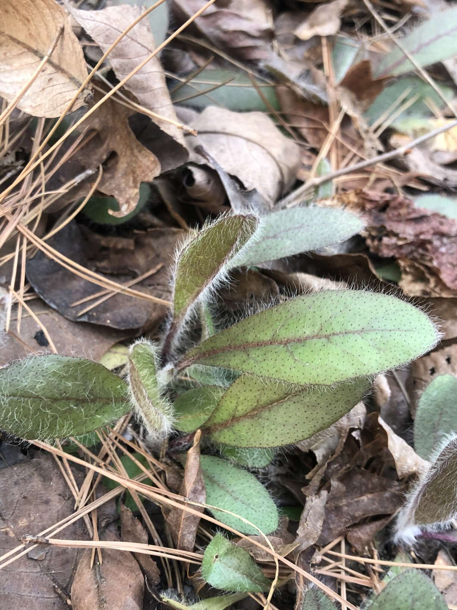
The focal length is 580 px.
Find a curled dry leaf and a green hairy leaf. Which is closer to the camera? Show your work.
Curled dry leaf: pixel (114, 269), depth ≈ 19.8 cm
Green hairy leaf: pixel (321, 338), depth ≈ 14.8 cm
Depths: 14.8 < 19.8
Closer: green hairy leaf
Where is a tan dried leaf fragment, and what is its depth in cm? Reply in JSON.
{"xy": [132, 57], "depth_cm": 18.4}
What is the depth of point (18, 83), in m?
0.173
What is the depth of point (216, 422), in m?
0.165
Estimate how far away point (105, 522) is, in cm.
16.0
